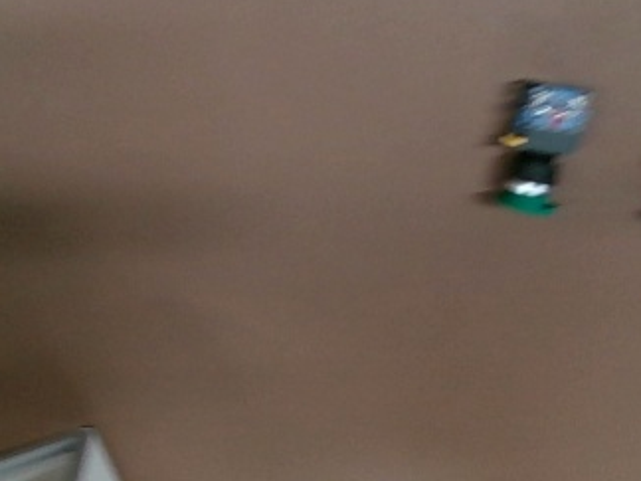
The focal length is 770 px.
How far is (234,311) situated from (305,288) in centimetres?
5.0

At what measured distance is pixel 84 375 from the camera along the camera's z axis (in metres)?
0.52

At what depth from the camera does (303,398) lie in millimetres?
541

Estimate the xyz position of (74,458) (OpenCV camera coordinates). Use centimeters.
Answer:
(-16.5, 14.5, 50.5)

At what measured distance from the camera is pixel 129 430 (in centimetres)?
53.5

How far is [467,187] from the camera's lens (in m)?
0.50

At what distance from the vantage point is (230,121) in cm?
46.5

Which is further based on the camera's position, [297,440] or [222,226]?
[297,440]

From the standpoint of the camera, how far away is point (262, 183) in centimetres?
48.1

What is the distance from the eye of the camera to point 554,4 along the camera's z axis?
460 mm

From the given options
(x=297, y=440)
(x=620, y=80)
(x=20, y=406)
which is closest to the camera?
(x=620, y=80)

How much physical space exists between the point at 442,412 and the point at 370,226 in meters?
0.15

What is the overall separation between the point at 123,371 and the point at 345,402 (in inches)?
6.14

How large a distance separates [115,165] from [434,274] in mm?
219

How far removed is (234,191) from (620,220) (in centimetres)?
25.6

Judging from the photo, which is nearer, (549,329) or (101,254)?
(101,254)

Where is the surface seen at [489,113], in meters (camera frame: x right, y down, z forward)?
(0.105, -0.079, 0.480)

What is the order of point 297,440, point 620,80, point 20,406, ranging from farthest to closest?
point 297,440 > point 20,406 > point 620,80

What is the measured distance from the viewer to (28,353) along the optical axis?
0.51m

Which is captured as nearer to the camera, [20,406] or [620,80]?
[620,80]

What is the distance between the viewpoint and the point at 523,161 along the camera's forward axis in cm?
47.1

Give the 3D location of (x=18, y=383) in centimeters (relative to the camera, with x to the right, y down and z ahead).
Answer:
(-20.6, 9.7, 51.3)

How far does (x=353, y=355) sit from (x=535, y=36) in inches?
9.38
